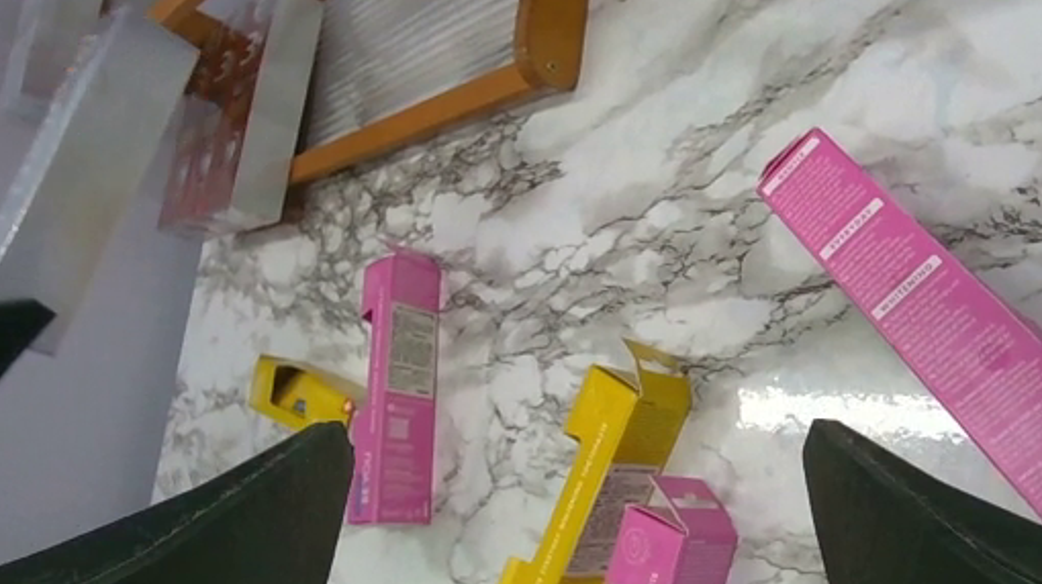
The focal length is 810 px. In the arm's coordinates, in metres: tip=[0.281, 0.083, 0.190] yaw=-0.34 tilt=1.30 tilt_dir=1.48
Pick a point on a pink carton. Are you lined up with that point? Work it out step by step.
Pink carton: pixel (1034, 411)
Spot straight below the gripper: (942, 510)
Error right in the image ≈ 0.044 m
Error up in the image ≈ 0.021 m
Image right, in the arm's axes = (cos(yaw), sin(yaw)) = (cos(-0.34), sin(-0.34)) = (0.943, -0.333)
Image up, in the arm's axes = (-sin(yaw), cos(yaw)) = (0.333, 0.943)
Move = error right × image right + error up × image up = 0.044 × (0.943, -0.333) + 0.021 × (0.333, 0.943) = (0.048, 0.005) m
New position = tip + move = (0.281, 0.083) + (0.048, 0.005) = (0.329, 0.088) m
Distance to move = √(0.048² + 0.005²) = 0.048 m
Lined up (within 0.02 m)? 0.048 ≥ 0.02, so no
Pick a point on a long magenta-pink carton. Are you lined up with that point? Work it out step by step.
Long magenta-pink carton: pixel (393, 431)
Spot straight below the gripper: (942, 510)
Error right in the image ≈ -0.292 m
Error up in the image ≈ 0.069 m
Image right, in the arm's axes = (cos(yaw), sin(yaw)) = (cos(-0.34), sin(-0.34)) = (0.943, -0.333)
Image up, in the arm's axes = (-sin(yaw), cos(yaw)) = (0.333, 0.943)
Move = error right × image right + error up × image up = -0.292 × (0.943, -0.333) + 0.069 × (0.333, 0.943) = (-0.252, 0.162) m
New position = tip + move = (0.281, 0.083) + (-0.252, 0.162) = (0.029, 0.245) m
Distance to move = √((-0.252)² + 0.162²) = 0.300 m
Lined up (within 0.02 m)? 0.300 ≥ 0.02, so no
